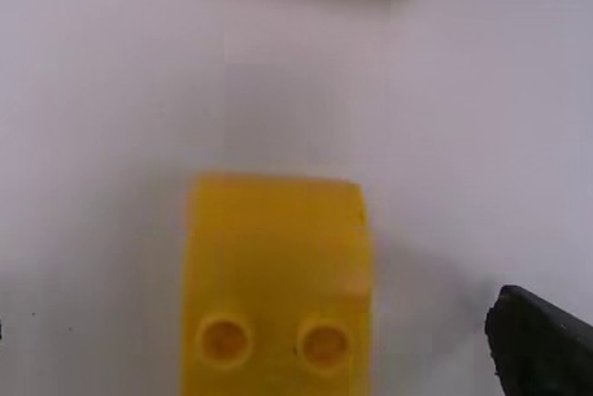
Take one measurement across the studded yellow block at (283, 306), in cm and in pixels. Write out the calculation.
Real size ≈ 3.1 cm
Edges: (180, 305), (371, 308)
Size in the image = √((371 − 180)² + (308 − 305)²) = 191 px
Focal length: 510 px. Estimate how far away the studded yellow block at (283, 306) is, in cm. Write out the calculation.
Distance = focal length × real size ÷ size in the image = 510 × 3.1 ÷ 191 = 8.3 cm
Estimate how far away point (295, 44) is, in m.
0.10
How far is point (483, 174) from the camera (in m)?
0.10
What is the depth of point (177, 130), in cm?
10.4
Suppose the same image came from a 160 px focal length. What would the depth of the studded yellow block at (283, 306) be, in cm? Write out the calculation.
Distance = focal length × real size ÷ size in the image = 160 × 3.1 ÷ 191 = 2.6 cm
